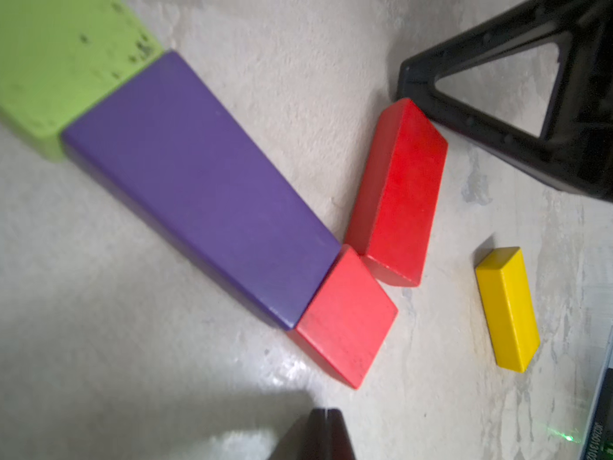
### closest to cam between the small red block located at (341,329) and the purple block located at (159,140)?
The purple block.

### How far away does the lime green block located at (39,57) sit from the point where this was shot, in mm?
50mm.

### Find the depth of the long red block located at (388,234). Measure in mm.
102mm.

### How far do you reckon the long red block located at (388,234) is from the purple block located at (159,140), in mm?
71mm.

